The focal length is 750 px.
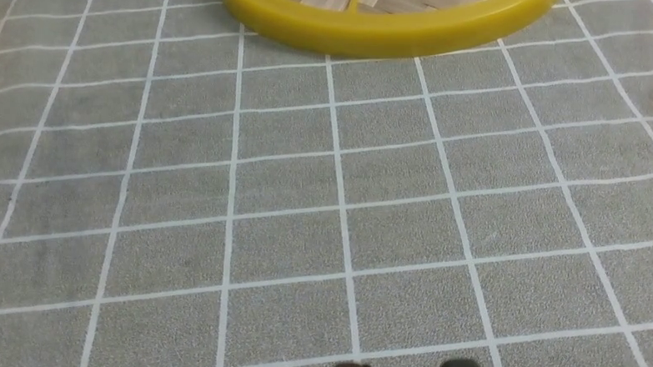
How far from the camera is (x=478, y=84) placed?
38.5cm

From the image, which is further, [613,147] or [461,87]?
[461,87]

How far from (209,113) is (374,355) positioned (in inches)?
6.81

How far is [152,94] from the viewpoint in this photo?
0.403 m

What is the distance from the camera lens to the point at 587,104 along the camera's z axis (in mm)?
365

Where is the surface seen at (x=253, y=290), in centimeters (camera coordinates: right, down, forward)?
(-2.8, 4.1, 29.0)

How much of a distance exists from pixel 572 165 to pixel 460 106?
0.219ft

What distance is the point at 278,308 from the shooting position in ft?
0.926

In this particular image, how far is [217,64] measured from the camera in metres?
0.421

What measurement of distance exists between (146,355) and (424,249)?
0.112 meters

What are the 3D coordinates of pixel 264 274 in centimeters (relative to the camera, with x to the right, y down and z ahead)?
(-2.4, 3.6, 29.6)

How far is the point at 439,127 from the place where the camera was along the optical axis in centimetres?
36.0

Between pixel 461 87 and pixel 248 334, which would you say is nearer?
pixel 248 334

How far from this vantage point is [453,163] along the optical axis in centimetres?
33.9

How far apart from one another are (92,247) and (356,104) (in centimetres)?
14.4

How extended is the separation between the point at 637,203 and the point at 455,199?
0.246ft

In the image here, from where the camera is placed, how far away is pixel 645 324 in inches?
10.28

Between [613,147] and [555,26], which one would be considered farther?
[555,26]

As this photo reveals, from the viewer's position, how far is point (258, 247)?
30.8 centimetres

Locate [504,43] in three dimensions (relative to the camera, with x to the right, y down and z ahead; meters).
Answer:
(0.097, -0.077, 0.414)

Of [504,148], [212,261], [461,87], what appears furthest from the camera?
[461,87]

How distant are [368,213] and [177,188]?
0.288ft

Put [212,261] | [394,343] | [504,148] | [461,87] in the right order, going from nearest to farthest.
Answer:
[394,343] → [212,261] → [504,148] → [461,87]
